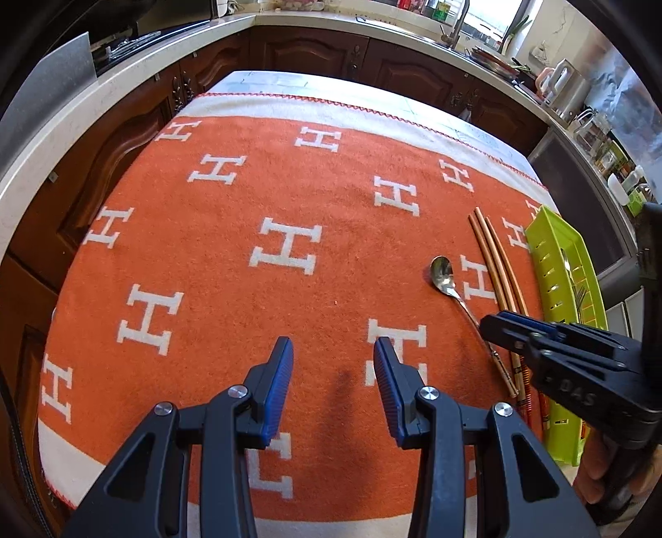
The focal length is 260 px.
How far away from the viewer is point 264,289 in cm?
16.7

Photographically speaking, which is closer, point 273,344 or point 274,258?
point 273,344

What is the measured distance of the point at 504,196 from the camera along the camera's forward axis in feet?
0.94

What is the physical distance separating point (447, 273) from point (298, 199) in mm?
138

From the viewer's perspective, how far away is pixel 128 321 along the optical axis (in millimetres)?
136

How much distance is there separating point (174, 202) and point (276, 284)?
0.12 meters

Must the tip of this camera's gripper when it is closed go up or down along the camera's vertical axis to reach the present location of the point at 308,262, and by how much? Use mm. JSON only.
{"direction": "up", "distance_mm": 48}

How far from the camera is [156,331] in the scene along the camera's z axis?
13.9 cm

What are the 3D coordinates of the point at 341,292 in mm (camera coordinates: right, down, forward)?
(8, 8, 176)

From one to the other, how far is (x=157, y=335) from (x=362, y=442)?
14.9 cm

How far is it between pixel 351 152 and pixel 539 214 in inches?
9.67

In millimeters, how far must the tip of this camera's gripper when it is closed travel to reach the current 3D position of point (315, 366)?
29

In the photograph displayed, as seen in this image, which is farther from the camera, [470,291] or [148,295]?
[470,291]

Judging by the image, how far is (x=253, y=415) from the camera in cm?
7.2

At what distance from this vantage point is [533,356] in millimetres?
98

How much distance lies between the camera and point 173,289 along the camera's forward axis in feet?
0.50

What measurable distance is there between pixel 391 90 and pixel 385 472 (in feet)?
3.02

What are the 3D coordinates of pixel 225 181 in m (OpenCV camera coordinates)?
(-0.094, -0.090, 0.202)

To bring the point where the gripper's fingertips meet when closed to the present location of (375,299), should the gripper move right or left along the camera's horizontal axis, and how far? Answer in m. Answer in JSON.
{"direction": "right", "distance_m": 0.033}

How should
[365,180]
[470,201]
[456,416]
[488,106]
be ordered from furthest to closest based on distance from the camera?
[488,106], [470,201], [365,180], [456,416]

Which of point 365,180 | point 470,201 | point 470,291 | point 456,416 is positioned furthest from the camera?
point 470,201

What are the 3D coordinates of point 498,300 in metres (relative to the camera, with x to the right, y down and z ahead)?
(0.157, 0.018, 0.199)

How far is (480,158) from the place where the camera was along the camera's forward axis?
1.047ft

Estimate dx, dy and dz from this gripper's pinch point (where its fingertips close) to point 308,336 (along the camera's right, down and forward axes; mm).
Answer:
(-14, 0, 28)

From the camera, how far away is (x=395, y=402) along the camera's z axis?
7.7 centimetres

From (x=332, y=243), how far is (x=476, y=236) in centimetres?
15.6

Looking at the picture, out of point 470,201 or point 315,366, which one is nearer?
point 315,366
